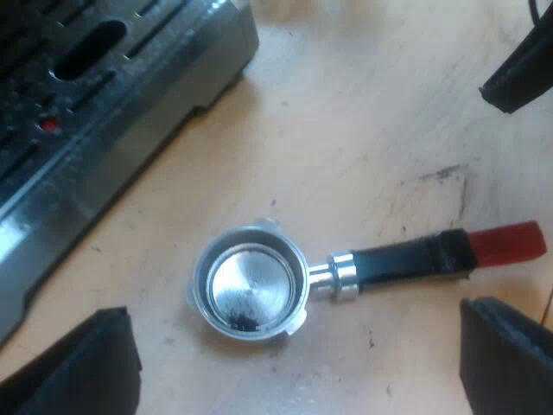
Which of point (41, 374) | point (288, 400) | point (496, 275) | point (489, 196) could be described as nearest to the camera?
point (41, 374)

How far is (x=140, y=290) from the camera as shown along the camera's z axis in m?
0.298

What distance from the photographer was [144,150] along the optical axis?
31.0 cm

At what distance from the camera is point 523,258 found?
0.305 metres

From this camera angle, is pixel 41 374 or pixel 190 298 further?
pixel 190 298

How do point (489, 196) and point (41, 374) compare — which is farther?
point (489, 196)

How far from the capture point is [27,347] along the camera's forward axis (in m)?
0.276

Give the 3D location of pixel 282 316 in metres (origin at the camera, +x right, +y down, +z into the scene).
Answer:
(-0.001, 0.049, 0.268)

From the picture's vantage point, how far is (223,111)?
0.370m

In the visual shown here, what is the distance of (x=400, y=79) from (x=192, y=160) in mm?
174

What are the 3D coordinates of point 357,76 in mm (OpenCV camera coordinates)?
(56, -110, 400)

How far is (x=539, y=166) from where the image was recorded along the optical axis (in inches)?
14.71

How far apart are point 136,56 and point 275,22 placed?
0.152 metres

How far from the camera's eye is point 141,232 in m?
0.316

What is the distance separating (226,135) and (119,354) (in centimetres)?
26.6

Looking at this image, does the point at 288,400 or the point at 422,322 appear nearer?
the point at 288,400

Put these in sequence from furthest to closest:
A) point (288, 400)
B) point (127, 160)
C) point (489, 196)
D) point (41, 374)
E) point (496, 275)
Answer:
point (489, 196), point (496, 275), point (127, 160), point (288, 400), point (41, 374)

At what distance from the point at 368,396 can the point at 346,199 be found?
0.124 metres

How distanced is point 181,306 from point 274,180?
10.3cm

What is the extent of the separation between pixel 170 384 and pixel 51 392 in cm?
20.2

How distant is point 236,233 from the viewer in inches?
11.14

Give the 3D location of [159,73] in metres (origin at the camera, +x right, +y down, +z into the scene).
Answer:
(-0.072, -0.086, 0.305)

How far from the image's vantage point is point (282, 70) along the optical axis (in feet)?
1.296
